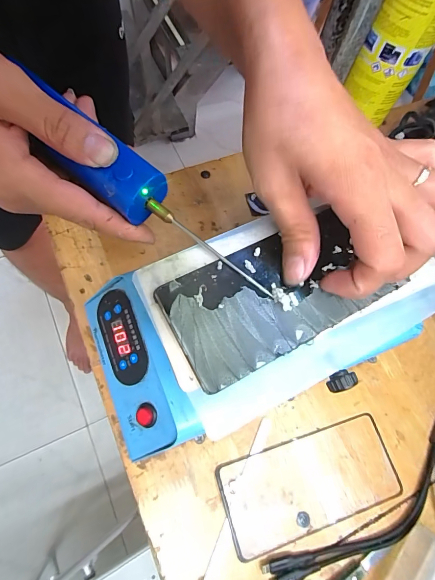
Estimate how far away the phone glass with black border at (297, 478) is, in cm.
29.2
